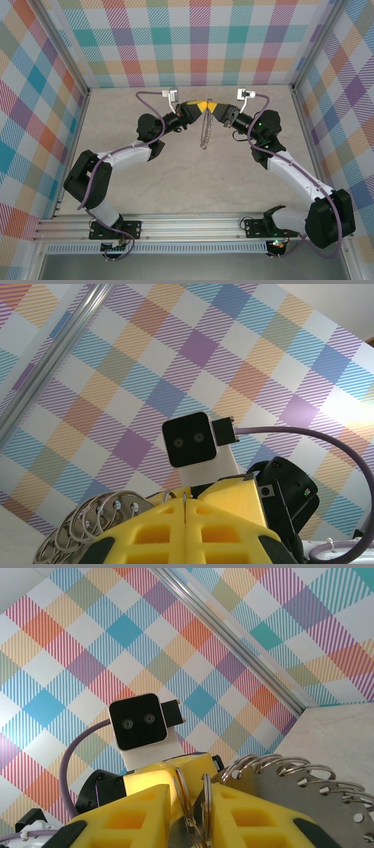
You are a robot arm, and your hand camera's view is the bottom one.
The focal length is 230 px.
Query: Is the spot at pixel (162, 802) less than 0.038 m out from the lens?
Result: No
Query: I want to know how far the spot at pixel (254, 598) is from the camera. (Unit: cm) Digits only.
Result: 62.5
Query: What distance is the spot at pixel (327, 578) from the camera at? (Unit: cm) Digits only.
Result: 45.8
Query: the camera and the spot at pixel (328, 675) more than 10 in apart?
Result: Yes
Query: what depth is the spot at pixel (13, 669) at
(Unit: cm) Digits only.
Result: 68.5
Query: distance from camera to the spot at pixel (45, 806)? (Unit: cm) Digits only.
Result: 67.5
